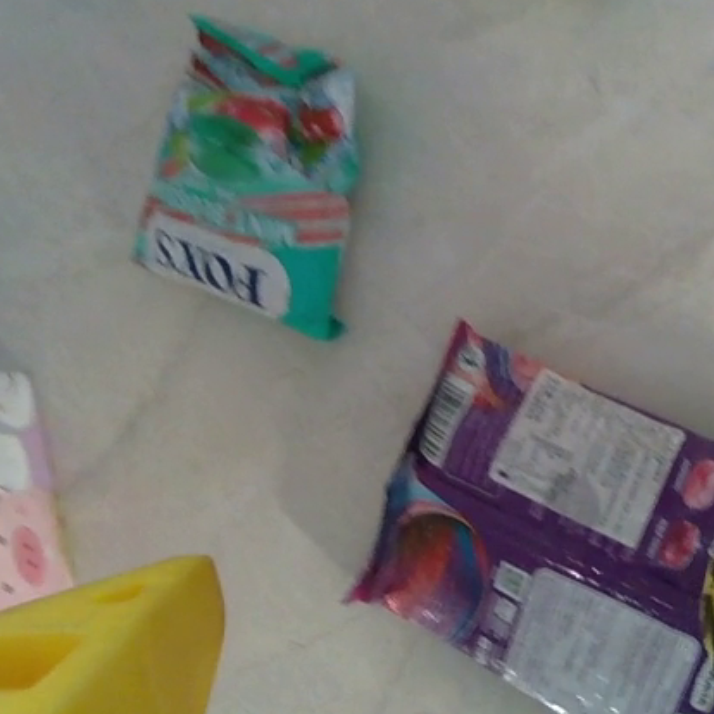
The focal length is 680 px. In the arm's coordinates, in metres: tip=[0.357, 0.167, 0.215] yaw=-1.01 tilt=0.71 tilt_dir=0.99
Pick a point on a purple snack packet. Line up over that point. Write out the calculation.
Purple snack packet: pixel (556, 518)
Where the gripper would land: (612, 503)
Gap right in the picture ≈ -0.021 m
Gap up in the picture ≈ -0.006 m
Picture right, in the arm's axes = (cos(yaw), sin(yaw)) = (cos(-1.01), sin(-1.01)) = (0.532, -0.847)
Picture up, in the arm's axes = (-sin(yaw), cos(yaw)) = (0.847, 0.532)
Move = gap right * picture right + gap up * picture up = -0.021 * (0.532, -0.847) + (-0.006) * (0.847, 0.532) = (-0.016, 0.015) m
New position = tip + move = (0.357, 0.167) + (-0.016, 0.015) = (0.341, 0.182) m
Length of the move = sqrt((-0.016)^2 + 0.015^2) = 0.022 m
Lined up before moving (within 0.02 m)? 0.022 >= 0.02, so no
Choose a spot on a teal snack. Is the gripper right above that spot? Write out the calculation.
Teal snack: pixel (245, 216)
Where the gripper would land: (612, 503)
Gap right in the picture ≈ -0.156 m
Gap up in the picture ≈ 0.126 m
Picture right, in the arm's axes = (cos(yaw), sin(yaw)) = (cos(-1.01), sin(-1.01)) = (0.532, -0.847)
Picture up, in the arm's axes = (-sin(yaw), cos(yaw)) = (0.847, 0.532)
Move = gap right * picture right + gap up * picture up = -0.156 * (0.532, -0.847) + 0.126 * (0.847, 0.532) = (0.024, 0.199) m
New position = tip + move = (0.357, 0.167) + (0.024, 0.199) = (0.381, 0.366) m
Length of the move = sqrt(0.024^2 + 0.199^2) = 0.200 m
Lined up (within 0.02 m)? 0.200 >= 0.02, so no
